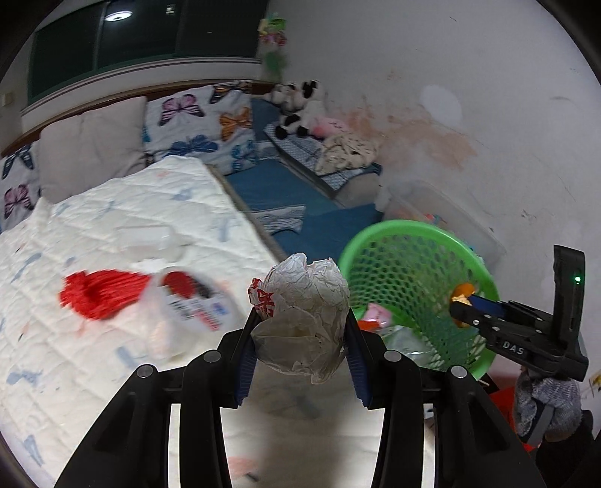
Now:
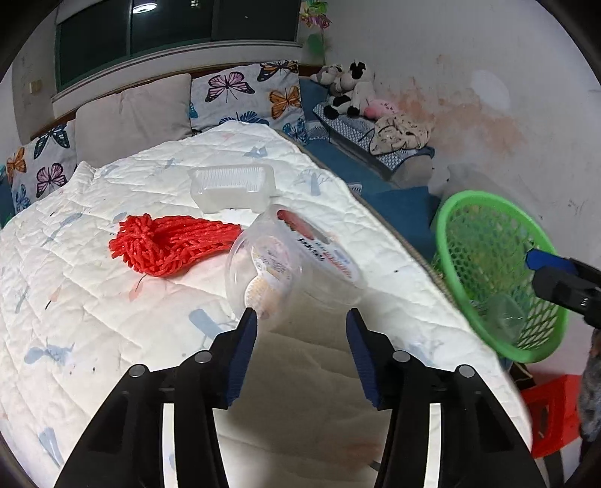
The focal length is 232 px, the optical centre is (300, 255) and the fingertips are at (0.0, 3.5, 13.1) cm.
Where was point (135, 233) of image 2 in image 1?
[73, 290]
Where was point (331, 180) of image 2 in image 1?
[240, 225]
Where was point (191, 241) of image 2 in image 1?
[115, 292]
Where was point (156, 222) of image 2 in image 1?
[89, 278]
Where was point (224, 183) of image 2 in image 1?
[140, 240]
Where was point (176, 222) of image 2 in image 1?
[104, 277]
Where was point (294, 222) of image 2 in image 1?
[179, 283]
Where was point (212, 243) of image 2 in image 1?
[130, 295]
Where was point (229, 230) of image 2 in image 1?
[143, 282]
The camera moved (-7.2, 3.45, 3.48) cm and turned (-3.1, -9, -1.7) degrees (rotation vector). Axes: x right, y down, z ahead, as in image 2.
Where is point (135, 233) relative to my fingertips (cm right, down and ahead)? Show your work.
Same point in image 1: (73, 290)
Lens distortion: too large to triangulate
Estimated depth: about 13.8 cm
Right of the camera: about -12.0 cm
Down from the camera: about -1.6 cm
Offset = (right, down, depth) - fingertips = (-12.0, -1.6, 13.8) - (0.0, 3.5, 13.1) = (-12.0, -5.1, 0.7) cm
Between the fingers? no
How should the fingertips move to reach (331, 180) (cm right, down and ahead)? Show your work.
Same point in image 1: (240, 225)
Lens distortion: small
Without the rotation = (240, 225) rotated by (3.1, 9, 1.7) degrees = (278, 212)
Shift in x = 278 - 331 = -53 px
Pixels from centre = 278 - 300 = -22 px
Depth = (focal length * move right - pixels from centre * move ahead) / shift = (232 * (-7.2) - (-22) * 3.48) / (-53) = (-1670.4 - (-76.56)) / (-53) = -1593.84 / (-53) = 30.1 cm
Right of the camera: about 4.3 cm
Down from the camera: about -10.1 cm
Offset = (right, down, depth) - fingertips = (4.3, -10.1, 30.1) - (0.0, 3.5, 13.1) = (4.3, -13.6, 17.0) cm
Between the fingers? no
